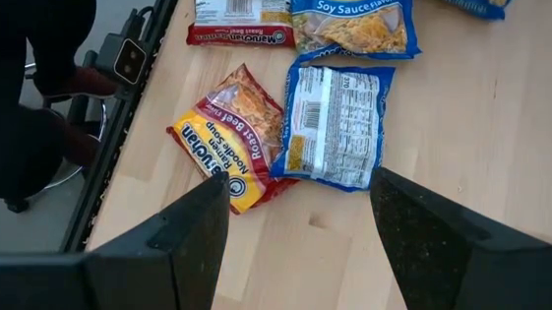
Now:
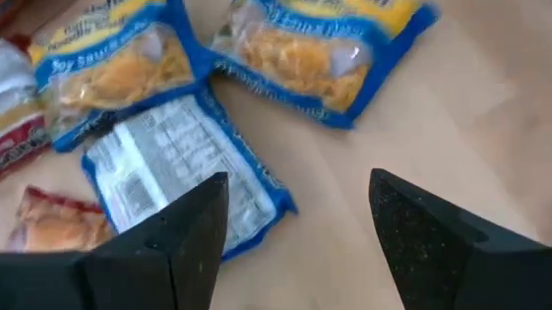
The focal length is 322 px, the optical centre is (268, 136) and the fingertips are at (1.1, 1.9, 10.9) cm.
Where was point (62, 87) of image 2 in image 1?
[324, 22]
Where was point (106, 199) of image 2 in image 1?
[294, 104]
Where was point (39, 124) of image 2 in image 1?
[283, 32]
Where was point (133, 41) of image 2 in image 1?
[380, 10]
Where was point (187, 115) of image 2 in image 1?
[367, 100]
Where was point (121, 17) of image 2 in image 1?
out of view
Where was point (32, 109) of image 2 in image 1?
[285, 19]
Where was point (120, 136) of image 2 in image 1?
[324, 77]
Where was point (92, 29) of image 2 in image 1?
out of view
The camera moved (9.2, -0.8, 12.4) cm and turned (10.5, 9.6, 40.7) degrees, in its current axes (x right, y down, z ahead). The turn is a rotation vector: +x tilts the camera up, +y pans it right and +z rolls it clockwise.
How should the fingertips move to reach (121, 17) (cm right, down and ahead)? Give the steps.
In image 1: out of view, so can't triangulate
Estimated depth ≈ 24.1 cm
Right of the camera = (x - centre x) × depth / focal length = (121 - 268) × 24.1 / 322 = -11.0 cm
Down from the camera = (y - centre y) × depth / focal length = (17 - 136) × 24.1 / 322 = -8.9 cm
From the fingertips = (right, down, depth) - fingertips = (-11.0, -8.9, 24.1) - (1.1, 1.9, 10.9) = (-12.1, -10.8, 13.2) cm
Would closing now pinch that exact spot? no
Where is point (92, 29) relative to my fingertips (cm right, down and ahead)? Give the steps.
In image 1: out of view, so can't triangulate
Estimated depth ≈ 24.2 cm
Right of the camera = (x - centre x) × depth / focal length = (92 - 268) × 24.2 / 322 = -13.2 cm
Down from the camera = (y - centre y) × depth / focal length = (29 - 136) × 24.2 / 322 = -8.0 cm
From the fingertips = (right, down, depth) - fingertips = (-13.2, -8.0, 24.2) - (1.1, 1.9, 10.9) = (-14.3, -9.9, 13.3) cm
Would closing now pinch that exact spot? no
